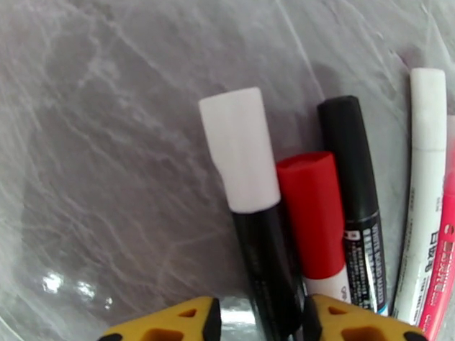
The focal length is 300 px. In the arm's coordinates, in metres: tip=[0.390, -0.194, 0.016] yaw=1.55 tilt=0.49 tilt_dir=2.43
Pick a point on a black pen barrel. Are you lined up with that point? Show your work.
Black pen barrel: pixel (268, 270)
Where the gripper would land: (272, 306)
Gap right in the image ≈ -0.003 m
Gap up in the image ≈ 0.017 m
Image right, in the arm's axes = (cos(yaw), sin(yaw)) = (cos(1.55), sin(1.55)) = (0.021, 1.000)
Image up, in the arm's axes = (-sin(yaw), cos(yaw)) = (-1.000, 0.021)
Move = gap right × image right + gap up × image up = -0.003 × (0.021, 1.000) + 0.017 × (-1.000, 0.021) = (-0.017, -0.003) m
Target = tip + move = (0.390, -0.194) + (-0.017, -0.003) = (0.373, -0.197) m
Length of the move = √((-0.017)² + (-0.003)²) = 0.017 m
Lined up (within 0.02 m)? 0.017 < 0.02, so yes
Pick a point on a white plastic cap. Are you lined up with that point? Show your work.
White plastic cap: pixel (239, 148)
Where the gripper would land: (272, 306)
Gap right in the image ≈ -0.012 m
Gap up in the image ≈ 0.053 m
Image right, in the arm's axes = (cos(yaw), sin(yaw)) = (cos(1.55), sin(1.55)) = (0.021, 1.000)
Image up, in the arm's axes = (-sin(yaw), cos(yaw)) = (-1.000, 0.021)
Move = gap right × image right + gap up × image up = -0.012 × (0.021, 1.000) + 0.053 × (-1.000, 0.021) = (-0.053, -0.011) m
Target = tip + move = (0.390, -0.194) + (-0.053, -0.011) = (0.337, -0.205) m
Length of the move = √((-0.053)² + (-0.011)²) = 0.054 m
Lined up (within 0.02 m)? 0.054 ≥ 0.02, so no
